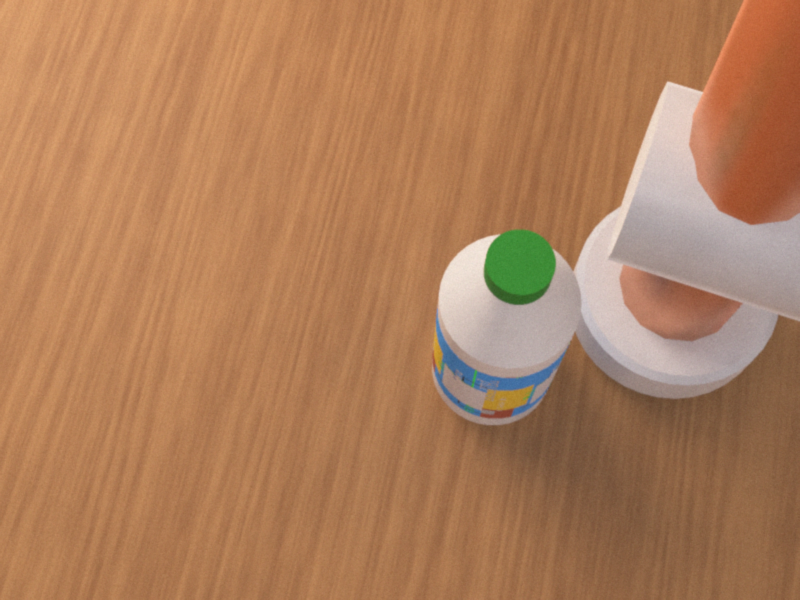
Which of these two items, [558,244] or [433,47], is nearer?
[558,244]

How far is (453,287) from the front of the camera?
528 millimetres

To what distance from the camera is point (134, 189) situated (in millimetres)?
675

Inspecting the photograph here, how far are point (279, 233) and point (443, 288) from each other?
0.162 m

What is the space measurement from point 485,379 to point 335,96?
0.232 metres

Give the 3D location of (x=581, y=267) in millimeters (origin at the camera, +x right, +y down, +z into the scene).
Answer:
(98, -18, 624)

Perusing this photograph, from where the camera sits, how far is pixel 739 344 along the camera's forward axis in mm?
608

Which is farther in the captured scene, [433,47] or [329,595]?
[433,47]

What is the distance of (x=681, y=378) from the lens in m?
0.603

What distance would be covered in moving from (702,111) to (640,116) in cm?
22.8

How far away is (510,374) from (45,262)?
0.944 feet

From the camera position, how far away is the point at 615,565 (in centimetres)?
60.3

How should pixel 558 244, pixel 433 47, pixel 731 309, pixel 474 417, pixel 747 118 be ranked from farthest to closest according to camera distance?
pixel 433 47 → pixel 558 244 → pixel 474 417 → pixel 731 309 → pixel 747 118

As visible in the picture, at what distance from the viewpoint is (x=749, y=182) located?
460 mm

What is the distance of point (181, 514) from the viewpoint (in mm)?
611

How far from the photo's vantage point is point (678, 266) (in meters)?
0.503

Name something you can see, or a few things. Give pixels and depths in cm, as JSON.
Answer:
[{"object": "bottle", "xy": [503, 326], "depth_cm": 51.1}]

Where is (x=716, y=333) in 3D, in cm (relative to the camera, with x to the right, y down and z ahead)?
(16.7, 1.8, 61.0)
